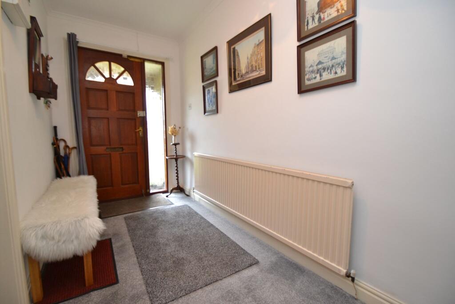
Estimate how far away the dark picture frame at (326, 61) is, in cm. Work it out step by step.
Opposite edges: (355, 20), (298, 93)
True span ≈ 57.4 cm
Apparent span = sqrt((355 - 298)^2 + (93 - 20)^2) = 93 px
Focal length ≈ 190 px
Distance from the camera = focal length * true span / apparent span = 190 * 57.4 / 93 = 117.3 cm
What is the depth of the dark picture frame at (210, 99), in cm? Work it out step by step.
Opposite edges: (209, 81), (211, 114)
True span ≈ 39.1 cm
Apparent span = sqrt((211 - 209)^2 + (114 - 81)^2) = 33 px
Distance from the camera = focal length * true span / apparent span = 190 * 39.1 / 33 = 225.1 cm
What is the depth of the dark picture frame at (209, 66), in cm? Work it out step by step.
Opposite edges: (216, 46), (202, 82)
True span ≈ 45.8 cm
Apparent span = sqrt((216 - 202)^2 + (82 - 46)^2) = 39 px
Distance from the camera = focal length * true span / apparent span = 190 * 45.8 / 39 = 223.1 cm
